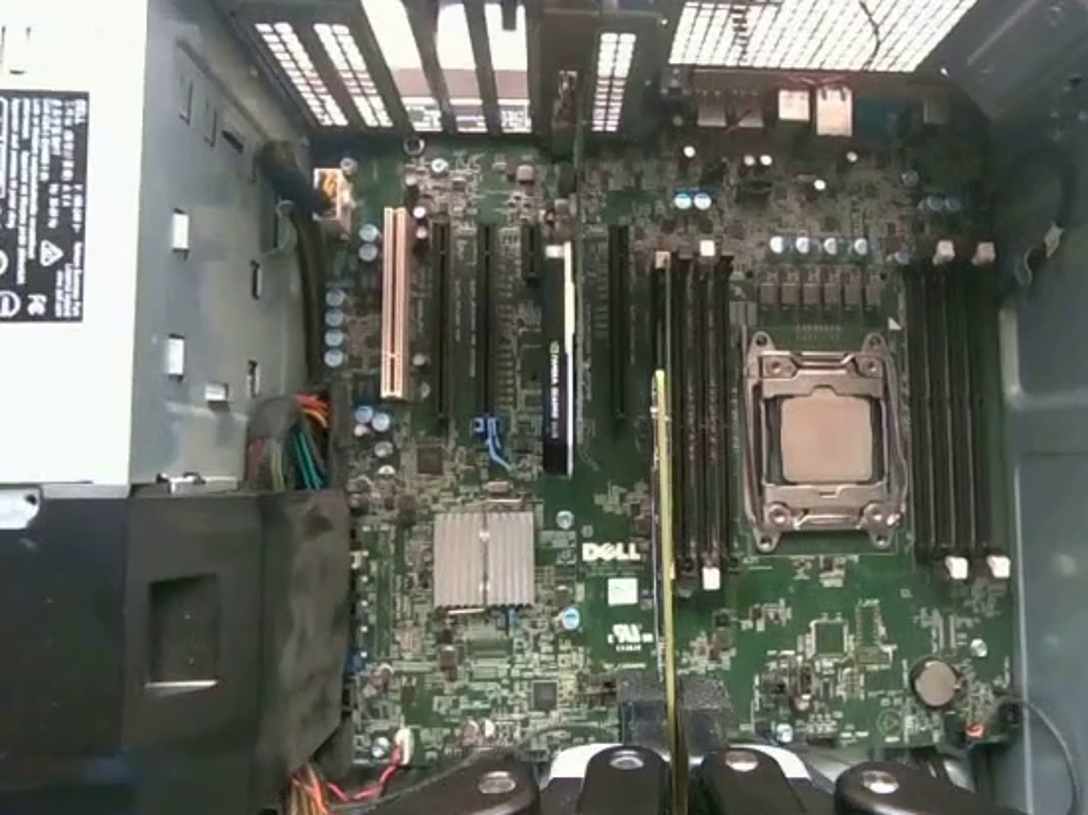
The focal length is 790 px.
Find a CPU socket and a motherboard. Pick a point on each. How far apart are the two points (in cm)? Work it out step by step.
CPU socket: at (827, 470), depth ≈ 36.5 cm
Motherboard: at (777, 318), depth ≈ 37.6 cm
Gap across the image ≈ 7.5 cm
Depth gap = 37.6 - 36.5 = 1.1 cm
Straight-line distance = √(gap across the image² + depth gap²) = √(7.5² + 1.1²) = 7.6 cm
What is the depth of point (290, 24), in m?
0.272
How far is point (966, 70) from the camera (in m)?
0.333
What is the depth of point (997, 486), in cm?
37.7
